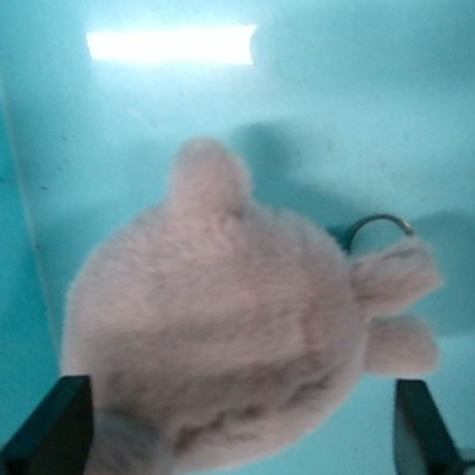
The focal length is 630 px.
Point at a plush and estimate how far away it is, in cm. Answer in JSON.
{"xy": [220, 327], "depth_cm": 15.4}
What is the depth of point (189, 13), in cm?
21.0
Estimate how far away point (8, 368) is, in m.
0.216
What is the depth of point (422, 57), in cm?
20.6
